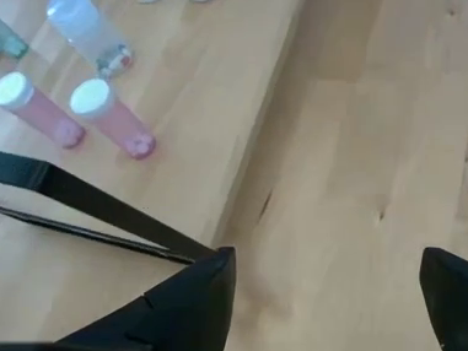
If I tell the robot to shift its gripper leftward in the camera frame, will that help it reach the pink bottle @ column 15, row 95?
yes
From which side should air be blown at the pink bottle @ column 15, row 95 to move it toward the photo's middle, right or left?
left
